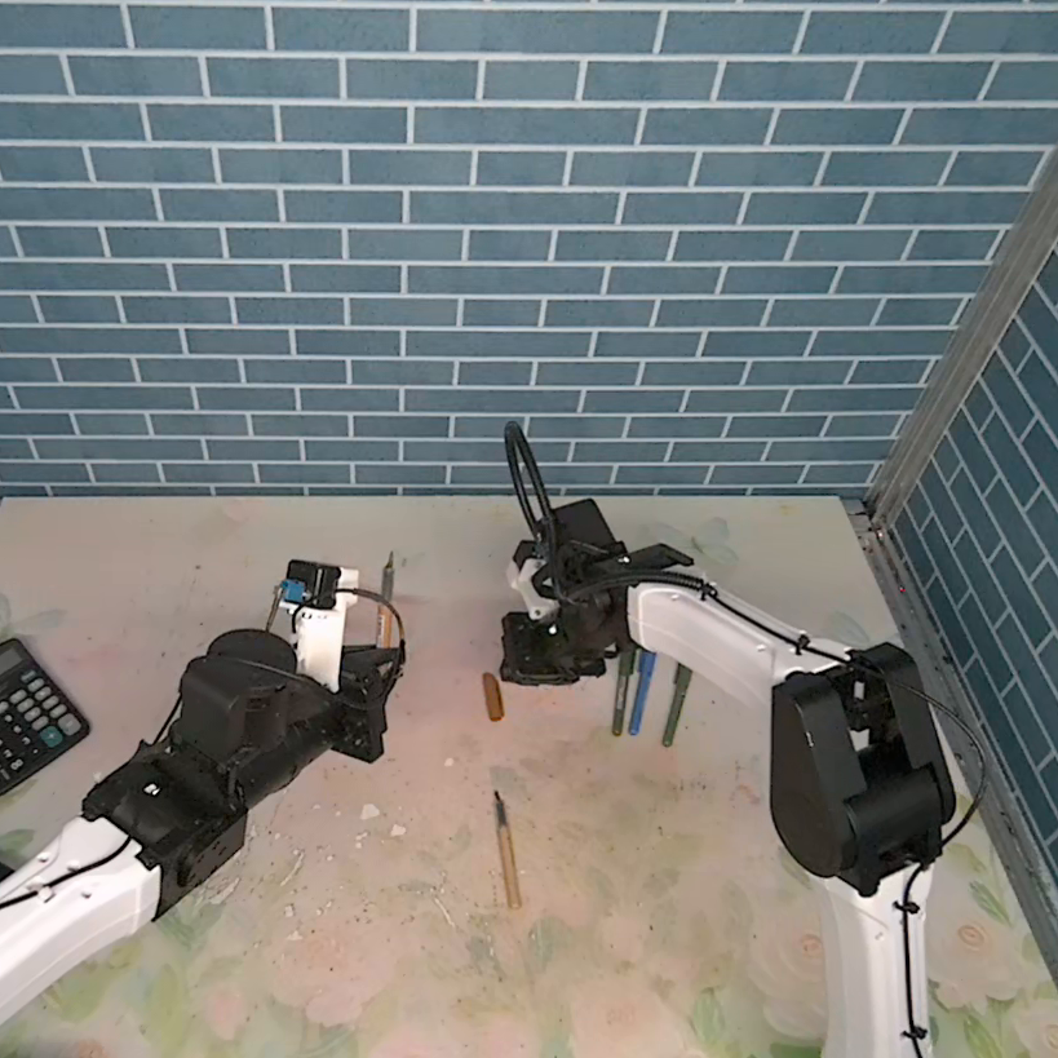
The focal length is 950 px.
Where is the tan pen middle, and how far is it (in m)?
(503, 826), 0.949 m
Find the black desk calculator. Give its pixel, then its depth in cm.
(0, 712), 100.7 cm
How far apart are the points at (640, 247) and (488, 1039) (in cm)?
78.5
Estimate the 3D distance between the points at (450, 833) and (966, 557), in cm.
69.5
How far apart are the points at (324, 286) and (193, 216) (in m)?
0.15
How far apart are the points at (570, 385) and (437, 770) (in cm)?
48.0
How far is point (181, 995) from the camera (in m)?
0.85
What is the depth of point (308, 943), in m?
0.88
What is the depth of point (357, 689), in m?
0.67
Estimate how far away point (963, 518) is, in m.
1.12
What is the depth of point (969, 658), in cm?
110.7
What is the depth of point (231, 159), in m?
0.92
